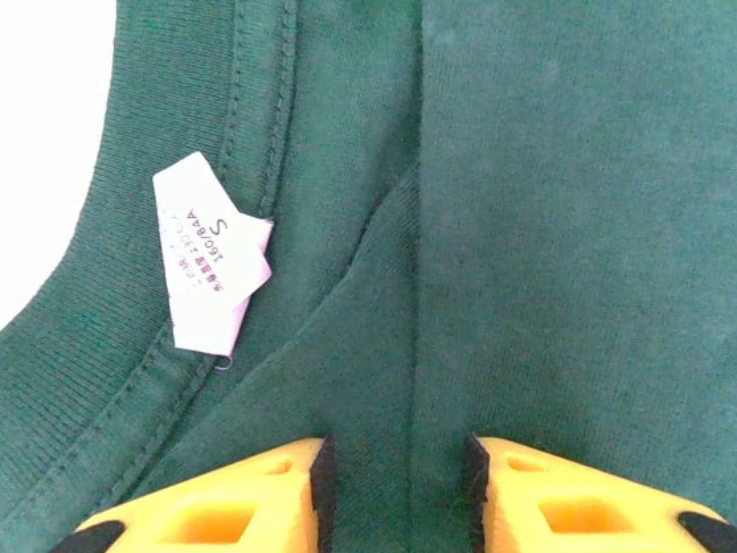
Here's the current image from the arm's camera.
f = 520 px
Quick one: depth of the point at (638, 105), in centimetres? 8.3 cm
Depth of the point at (607, 435) from the viewer, in centimetres? 8.3 cm
Less than 13 cm between the lens and the point at (342, 459)? (yes/no) yes
Looking at this photo, what's the depth of the point at (474, 396), in centimetres? 8.7 cm
What's the straight distance from the point at (342, 459) over to the point at (474, 396), in centimetres? 2.5 cm
The point at (162, 359) — depth, in centimetres? 8.9 cm
Between the point at (607, 435) and the point at (638, 105), how far is it, in centimetres? 5.4 cm
How far apart are the point at (20, 511) and the point at (78, 205) in real space, point to point, in centimetres? 5.4 cm
